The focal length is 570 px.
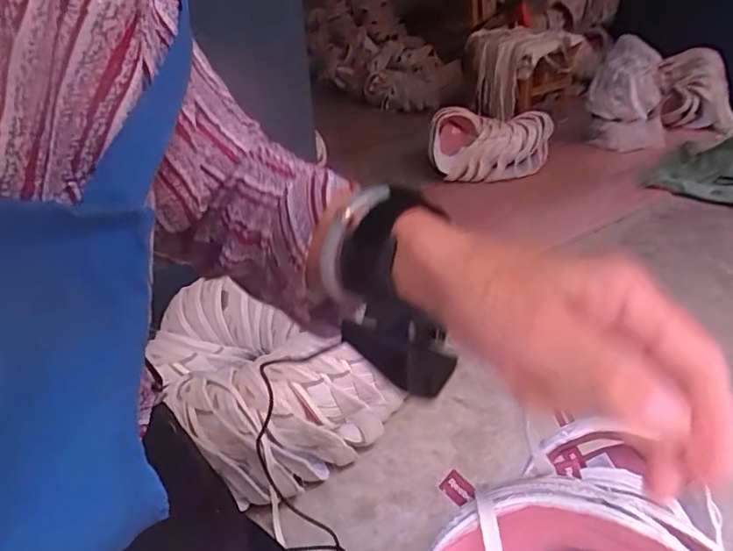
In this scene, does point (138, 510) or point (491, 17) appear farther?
point (491, 17)

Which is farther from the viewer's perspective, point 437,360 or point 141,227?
point 437,360

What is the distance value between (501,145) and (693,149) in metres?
0.58

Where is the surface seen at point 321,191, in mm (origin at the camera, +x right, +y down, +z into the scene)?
(-25, -46, 309)

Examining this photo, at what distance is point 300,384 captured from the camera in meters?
0.74

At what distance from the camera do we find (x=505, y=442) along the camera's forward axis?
2.810ft

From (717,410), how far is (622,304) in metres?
0.04

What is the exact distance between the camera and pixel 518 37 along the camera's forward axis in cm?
210.5

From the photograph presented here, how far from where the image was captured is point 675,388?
0.625ft

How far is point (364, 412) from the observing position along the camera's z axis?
2.588 feet

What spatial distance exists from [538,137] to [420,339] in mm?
1611

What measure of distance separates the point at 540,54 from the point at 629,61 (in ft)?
1.06

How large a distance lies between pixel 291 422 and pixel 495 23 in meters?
2.02

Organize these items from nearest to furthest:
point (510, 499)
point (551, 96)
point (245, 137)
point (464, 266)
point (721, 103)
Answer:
point (464, 266) < point (510, 499) < point (245, 137) < point (721, 103) < point (551, 96)

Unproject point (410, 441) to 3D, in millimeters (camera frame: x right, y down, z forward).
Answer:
(66, 246, 839)

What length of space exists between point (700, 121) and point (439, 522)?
196.8 cm

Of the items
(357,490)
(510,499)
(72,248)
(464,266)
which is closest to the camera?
(72,248)

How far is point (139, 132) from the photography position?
23.3cm

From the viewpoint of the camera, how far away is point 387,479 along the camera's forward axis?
2.584 feet

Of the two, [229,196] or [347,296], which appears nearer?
[347,296]

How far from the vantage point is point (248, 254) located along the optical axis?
0.34 m

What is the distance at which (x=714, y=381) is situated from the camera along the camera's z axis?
187mm

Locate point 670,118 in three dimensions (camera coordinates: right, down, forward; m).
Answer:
(1.138, -0.589, 2.118)
